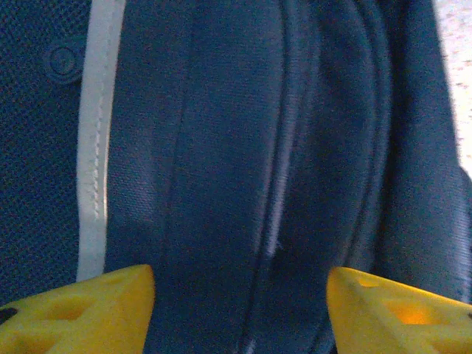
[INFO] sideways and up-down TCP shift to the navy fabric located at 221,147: left 1 cm and up 4 cm
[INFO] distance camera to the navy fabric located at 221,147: 9 cm
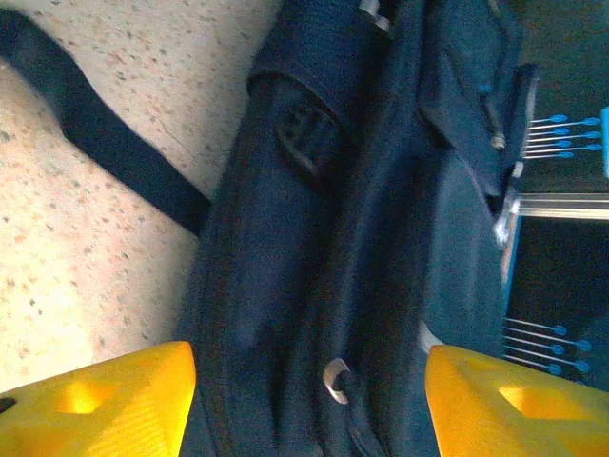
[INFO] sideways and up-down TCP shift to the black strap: left 10 cm and up 3 cm
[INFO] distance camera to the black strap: 16 cm
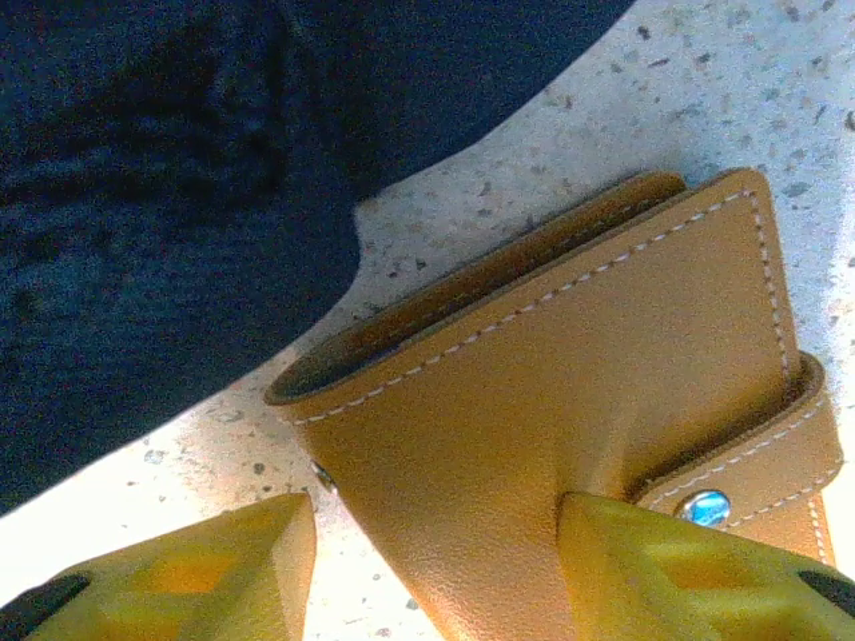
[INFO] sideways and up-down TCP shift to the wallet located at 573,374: right 2 cm and up 3 cm
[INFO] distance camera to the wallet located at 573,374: 8 cm
